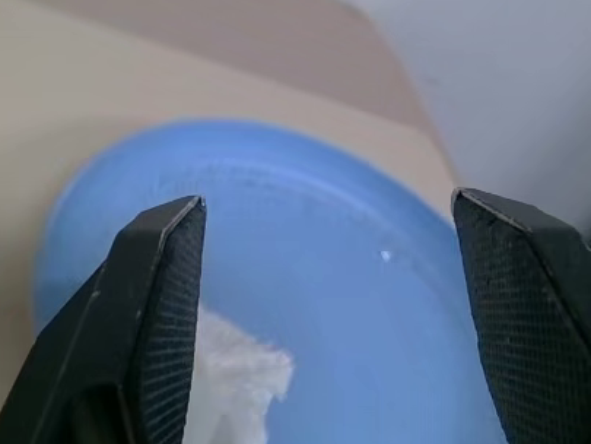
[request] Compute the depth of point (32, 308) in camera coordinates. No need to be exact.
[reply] 7 inches
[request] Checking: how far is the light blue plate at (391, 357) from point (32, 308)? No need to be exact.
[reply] 5 inches
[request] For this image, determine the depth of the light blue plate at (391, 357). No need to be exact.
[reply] 9 inches
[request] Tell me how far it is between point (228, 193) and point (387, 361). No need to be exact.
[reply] 4 inches
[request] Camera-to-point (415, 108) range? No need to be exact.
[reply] 18 inches
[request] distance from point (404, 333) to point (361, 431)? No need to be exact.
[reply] 2 inches
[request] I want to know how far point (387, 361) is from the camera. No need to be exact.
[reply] 9 inches
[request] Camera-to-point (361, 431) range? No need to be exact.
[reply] 8 inches
